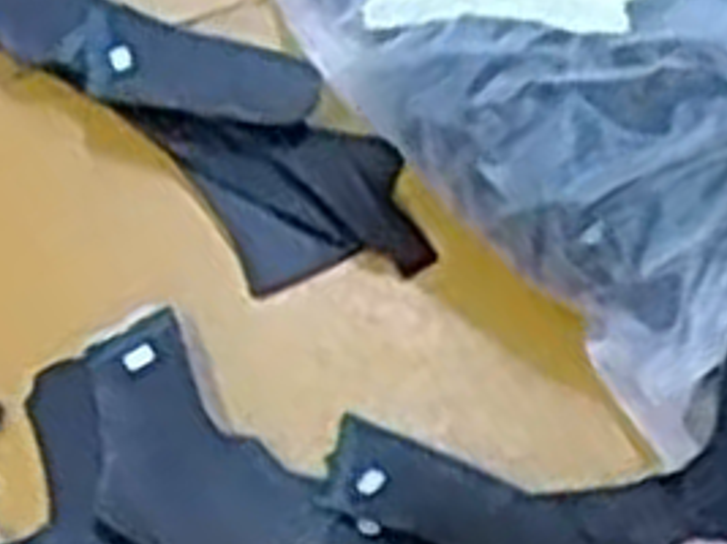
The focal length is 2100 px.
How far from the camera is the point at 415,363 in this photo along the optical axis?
0.59m

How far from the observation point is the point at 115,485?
564mm

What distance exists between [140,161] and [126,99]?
0.064 ft

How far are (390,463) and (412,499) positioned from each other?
0.040 ft

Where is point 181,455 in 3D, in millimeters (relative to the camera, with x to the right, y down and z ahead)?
(-49, 50, 569)

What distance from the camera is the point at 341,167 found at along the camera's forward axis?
0.62 metres

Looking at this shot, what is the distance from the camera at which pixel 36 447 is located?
572 millimetres

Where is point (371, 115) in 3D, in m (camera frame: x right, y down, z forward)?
(0.002, -0.045, 0.612)

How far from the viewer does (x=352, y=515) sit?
22.02 inches

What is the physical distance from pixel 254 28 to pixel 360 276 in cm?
10.3

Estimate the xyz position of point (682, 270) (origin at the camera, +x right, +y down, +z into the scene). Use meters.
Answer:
(0.085, 0.000, 0.571)

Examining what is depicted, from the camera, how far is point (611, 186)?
0.58 meters

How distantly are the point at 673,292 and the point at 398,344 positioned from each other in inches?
3.11

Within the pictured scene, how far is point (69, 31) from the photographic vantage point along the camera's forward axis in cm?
63.9

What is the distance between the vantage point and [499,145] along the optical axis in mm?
585

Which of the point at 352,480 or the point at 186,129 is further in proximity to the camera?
the point at 186,129

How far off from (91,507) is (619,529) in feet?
0.46

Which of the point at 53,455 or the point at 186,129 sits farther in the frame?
the point at 186,129

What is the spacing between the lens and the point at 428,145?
597mm

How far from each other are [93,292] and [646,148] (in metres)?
0.16
